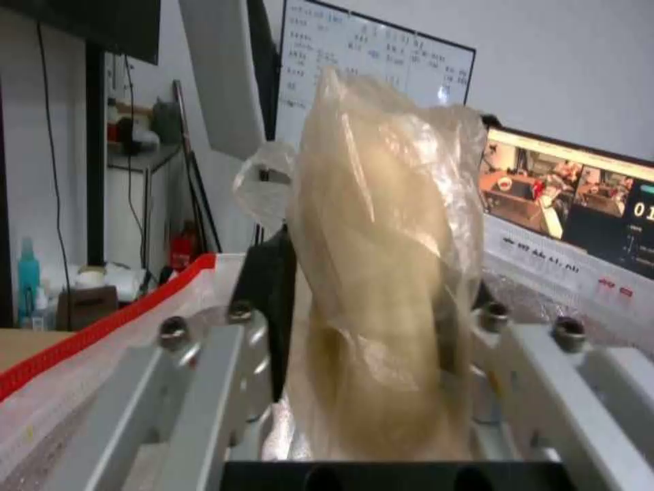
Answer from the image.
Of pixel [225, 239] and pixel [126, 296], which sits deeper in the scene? Pixel [225, 239].
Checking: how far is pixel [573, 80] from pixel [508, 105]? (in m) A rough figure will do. 0.6 m.
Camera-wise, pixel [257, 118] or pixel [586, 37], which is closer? Pixel [257, 118].
